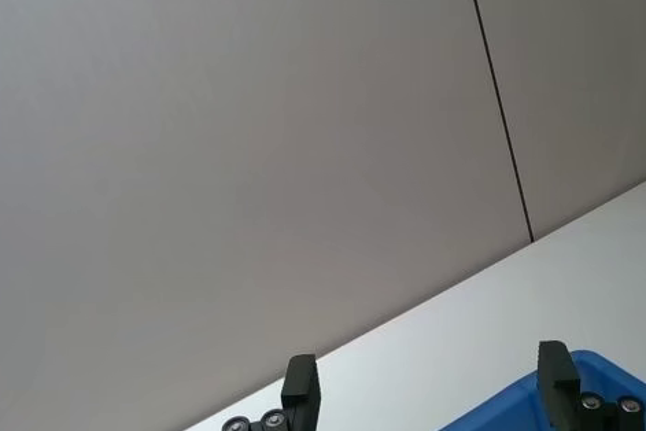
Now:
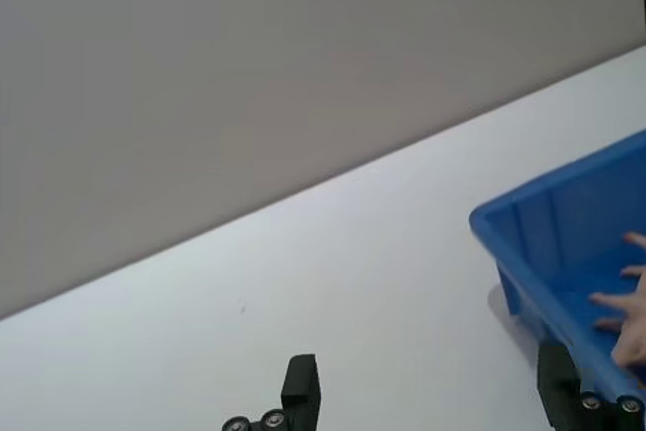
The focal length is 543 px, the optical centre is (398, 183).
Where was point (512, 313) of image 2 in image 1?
out of view
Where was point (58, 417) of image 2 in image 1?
out of view
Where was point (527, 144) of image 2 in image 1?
[422, 368]
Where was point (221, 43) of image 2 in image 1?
[97, 288]
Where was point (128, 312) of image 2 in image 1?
out of view
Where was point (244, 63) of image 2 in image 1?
[122, 306]
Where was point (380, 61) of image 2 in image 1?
[270, 287]
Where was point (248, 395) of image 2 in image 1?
out of view
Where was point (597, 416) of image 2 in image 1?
on the gripper
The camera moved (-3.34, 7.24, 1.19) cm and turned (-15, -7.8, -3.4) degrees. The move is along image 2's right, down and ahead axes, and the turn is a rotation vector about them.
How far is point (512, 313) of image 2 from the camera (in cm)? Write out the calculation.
Match in image 1: out of view, so can't triangulate
Estimated depth ≈ 33.3 cm
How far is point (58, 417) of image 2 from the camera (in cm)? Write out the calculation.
Match in image 1: out of view, so can't triangulate
Estimated depth ≈ 34.5 cm
